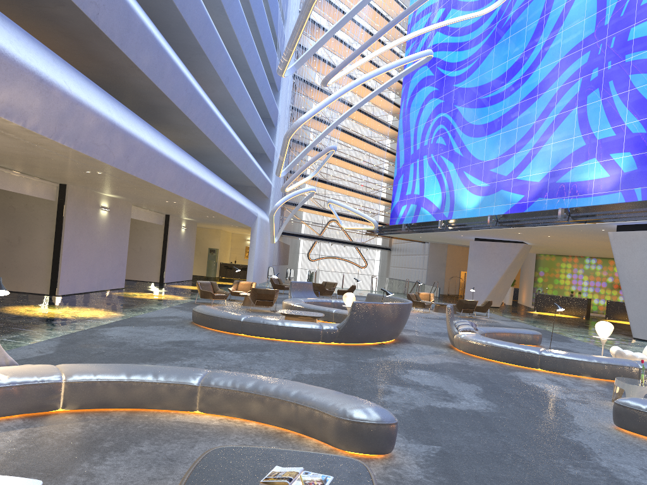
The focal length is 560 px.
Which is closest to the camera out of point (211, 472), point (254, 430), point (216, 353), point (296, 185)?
point (211, 472)

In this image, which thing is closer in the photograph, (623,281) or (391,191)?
(623,281)

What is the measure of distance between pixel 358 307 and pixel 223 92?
17.3 meters

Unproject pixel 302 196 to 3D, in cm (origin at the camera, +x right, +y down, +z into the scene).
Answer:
(-176, -562, 4795)

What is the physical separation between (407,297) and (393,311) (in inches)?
463

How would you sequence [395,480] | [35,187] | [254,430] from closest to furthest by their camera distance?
[395,480]
[254,430]
[35,187]

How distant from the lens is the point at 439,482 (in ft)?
15.6

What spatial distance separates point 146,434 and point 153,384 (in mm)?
737

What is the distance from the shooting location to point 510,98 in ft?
94.4

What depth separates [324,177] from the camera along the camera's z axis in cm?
5034

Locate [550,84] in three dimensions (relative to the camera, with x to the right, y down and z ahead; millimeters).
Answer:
(10462, -8194, 25864)

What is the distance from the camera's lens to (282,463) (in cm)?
378

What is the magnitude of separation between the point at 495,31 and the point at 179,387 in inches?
1201

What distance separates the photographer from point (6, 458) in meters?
4.39

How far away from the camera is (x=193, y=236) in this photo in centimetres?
3279

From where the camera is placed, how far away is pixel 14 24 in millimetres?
8570

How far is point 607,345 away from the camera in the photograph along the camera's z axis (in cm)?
1739

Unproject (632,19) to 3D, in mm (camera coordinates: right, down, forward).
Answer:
(11838, -9276, 21477)

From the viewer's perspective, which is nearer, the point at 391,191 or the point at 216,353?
the point at 216,353

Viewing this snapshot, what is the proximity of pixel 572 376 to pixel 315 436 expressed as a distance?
732 cm

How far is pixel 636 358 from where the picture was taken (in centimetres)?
1205

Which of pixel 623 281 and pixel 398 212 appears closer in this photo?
pixel 623 281

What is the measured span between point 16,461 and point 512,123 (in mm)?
28260
